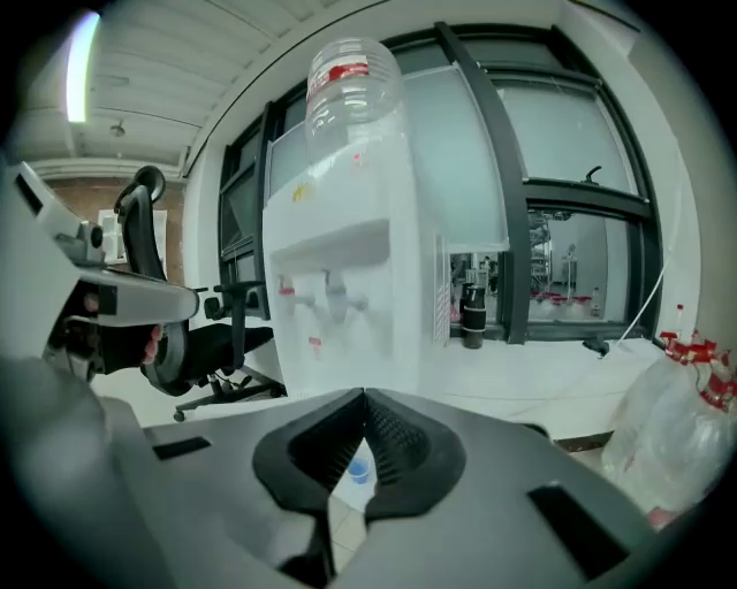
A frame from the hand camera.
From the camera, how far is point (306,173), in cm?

Approx. 20.5cm

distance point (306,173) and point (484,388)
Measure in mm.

Approx. 694mm

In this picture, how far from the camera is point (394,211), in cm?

Approx. 15.5cm

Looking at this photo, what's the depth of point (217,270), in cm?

Approx. 157.4cm

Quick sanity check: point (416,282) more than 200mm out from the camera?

No

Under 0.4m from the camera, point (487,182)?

No

